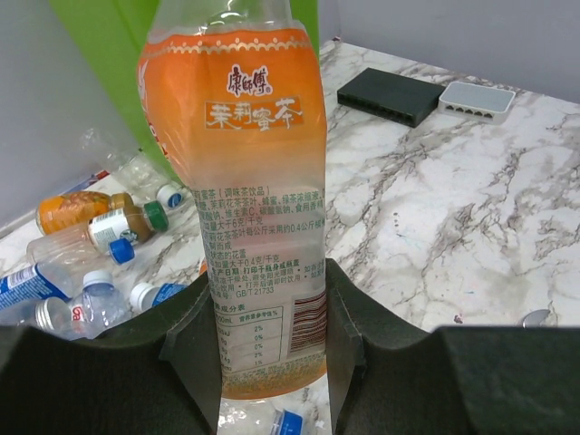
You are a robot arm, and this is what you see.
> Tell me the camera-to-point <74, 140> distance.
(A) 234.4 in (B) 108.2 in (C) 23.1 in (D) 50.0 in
C
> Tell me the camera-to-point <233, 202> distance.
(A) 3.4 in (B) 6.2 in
A
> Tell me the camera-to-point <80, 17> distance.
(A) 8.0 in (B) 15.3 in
B
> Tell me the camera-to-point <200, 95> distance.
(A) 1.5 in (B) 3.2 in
B
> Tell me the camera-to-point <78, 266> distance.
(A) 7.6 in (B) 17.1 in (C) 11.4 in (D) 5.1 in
B
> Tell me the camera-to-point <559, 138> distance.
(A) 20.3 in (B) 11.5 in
A
